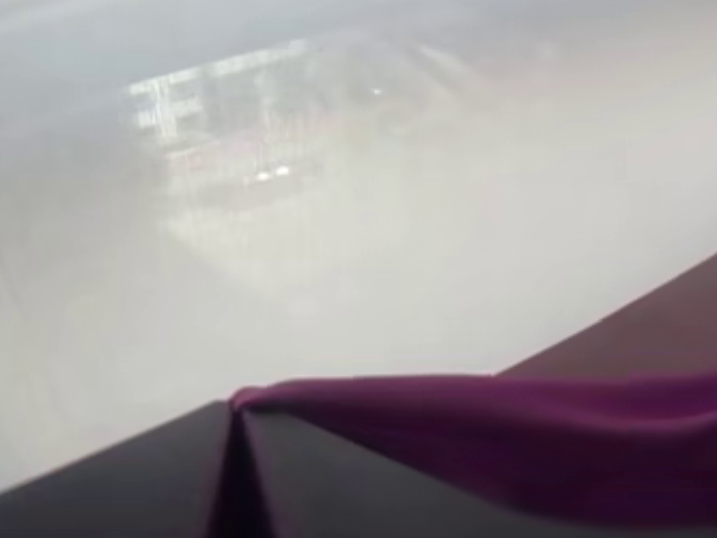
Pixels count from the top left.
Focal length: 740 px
Estimate depth: the spot at pixel 130,125. Report lengths in cm. Approx. 38.3 centimetres
Quick one: the spot at pixel 108,478 nearer the lens than the spot at pixel 575,100? Yes
Estimate, in the real 3D scene, the distance from the spot at pixel 395,255 to the spot at pixel 265,267. Report lengths in cm. Approx. 9.6 centimetres
In the actual world, the spot at pixel 130,125 is how far from the spot at pixel 108,478 in cm? Approx. 34.6 centimetres
